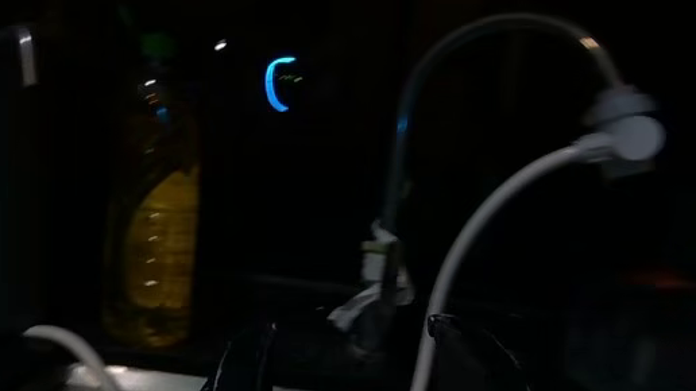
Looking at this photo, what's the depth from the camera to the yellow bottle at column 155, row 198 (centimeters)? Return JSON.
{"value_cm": 46.5}
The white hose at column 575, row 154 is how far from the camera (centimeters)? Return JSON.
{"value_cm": 34.9}
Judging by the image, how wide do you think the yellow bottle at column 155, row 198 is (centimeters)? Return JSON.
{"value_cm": 7.2}
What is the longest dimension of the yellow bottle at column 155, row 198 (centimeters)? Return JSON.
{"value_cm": 25.3}
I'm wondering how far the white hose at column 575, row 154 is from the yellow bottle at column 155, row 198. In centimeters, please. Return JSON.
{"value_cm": 32.4}
